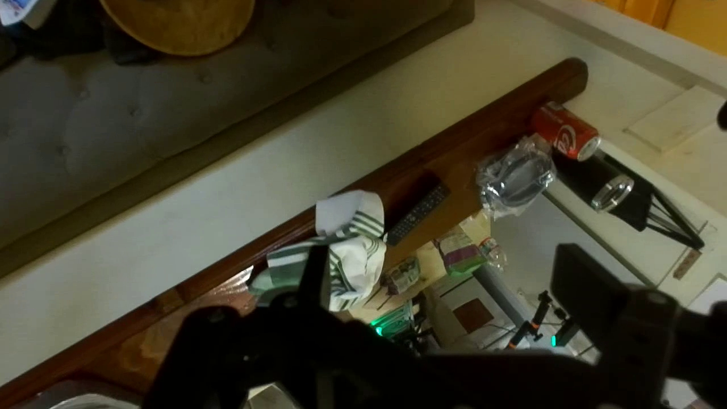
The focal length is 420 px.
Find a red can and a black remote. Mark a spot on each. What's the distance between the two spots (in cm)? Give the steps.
Red can: at (565, 132), depth ≈ 75.6 cm
Black remote: at (420, 215), depth ≈ 80.5 cm
Gap in the image plane ≈ 29.9 cm
Depth gap = 80.5 - 75.6 = 4.9 cm
Straight-line distance = √(gap in the image plane² + depth gap²) = √(29.9² + 4.9²) = 30.3 cm
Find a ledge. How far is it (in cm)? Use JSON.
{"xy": [454, 138], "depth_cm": 76.5}
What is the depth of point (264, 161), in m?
0.96
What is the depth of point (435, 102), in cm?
94.4
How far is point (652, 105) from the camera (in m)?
0.79
